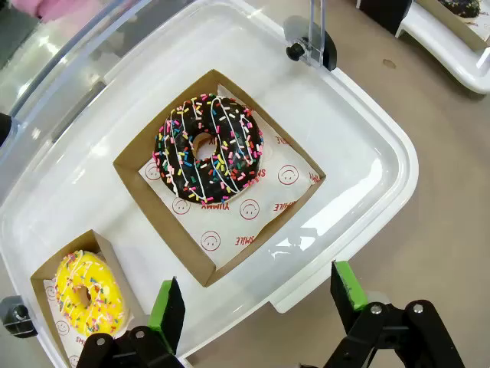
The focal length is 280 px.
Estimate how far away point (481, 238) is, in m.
0.205
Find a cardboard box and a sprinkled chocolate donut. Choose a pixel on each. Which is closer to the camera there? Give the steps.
Cardboard box: at (135, 155), depth ≈ 24.7 cm
Sprinkled chocolate donut: at (213, 179), depth ≈ 21.4 cm
Comparison: 21.4 < 24.7
Answer: sprinkled chocolate donut
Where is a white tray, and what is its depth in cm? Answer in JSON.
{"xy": [70, 193], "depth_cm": 28.1}
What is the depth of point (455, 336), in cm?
19.4
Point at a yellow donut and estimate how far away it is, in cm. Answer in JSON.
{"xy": [89, 298], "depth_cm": 23.6}
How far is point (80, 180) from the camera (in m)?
0.281
